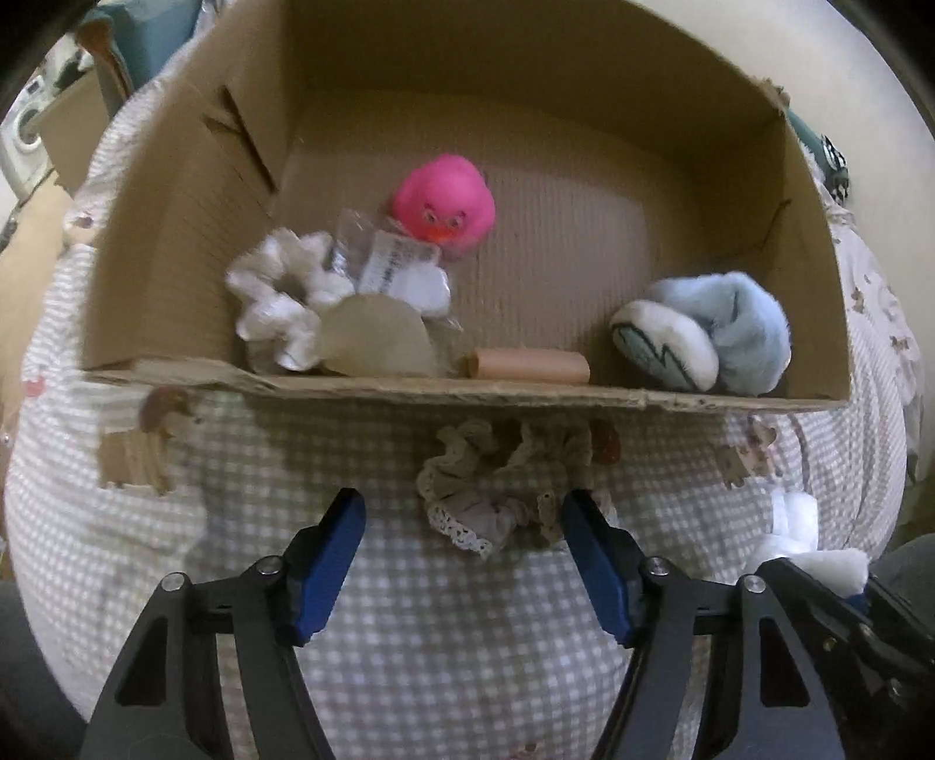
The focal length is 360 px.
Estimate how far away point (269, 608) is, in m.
0.059
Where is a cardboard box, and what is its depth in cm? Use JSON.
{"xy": [631, 159], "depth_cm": 18.2}
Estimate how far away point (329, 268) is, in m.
0.135
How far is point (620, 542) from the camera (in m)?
0.083
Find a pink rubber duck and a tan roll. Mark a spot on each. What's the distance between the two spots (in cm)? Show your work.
Pink rubber duck: at (443, 204), depth ≈ 12.1 cm
Tan roll: at (533, 365), depth ≈ 14.7 cm
Difference in the image plane ≈ 6.9 cm
Depth difference = 14.7 - 12.1 = 2.6 cm
Straight-line distance = √(difference in the image plane² + depth difference²) = √(6.9² + 2.6²) = 7.4 cm
